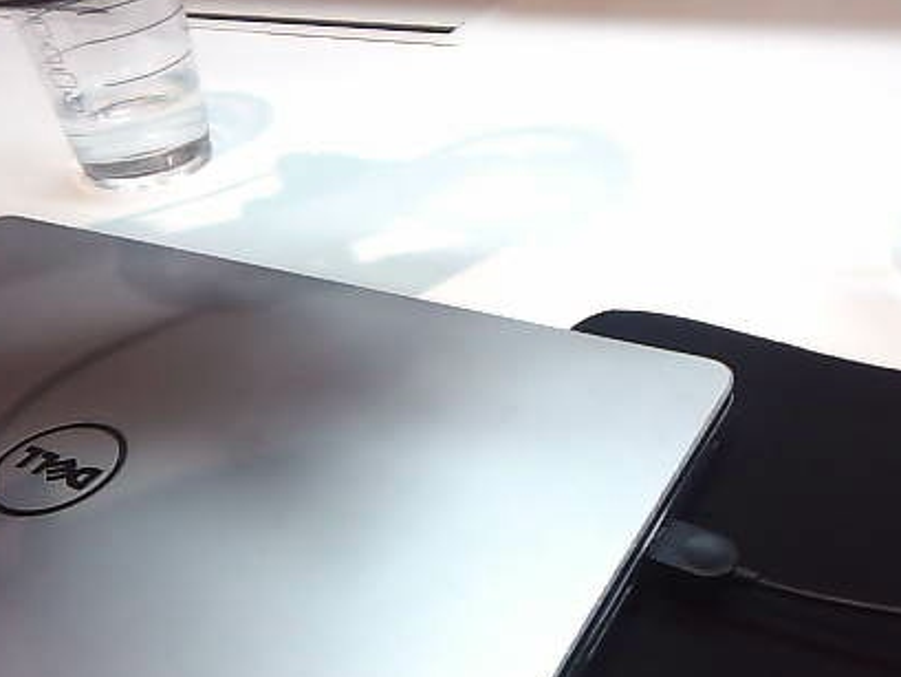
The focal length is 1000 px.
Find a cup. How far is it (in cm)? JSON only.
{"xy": [115, 60], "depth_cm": 44.6}
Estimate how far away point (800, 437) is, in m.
0.284
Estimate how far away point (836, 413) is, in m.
0.292
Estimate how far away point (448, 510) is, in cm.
25.3
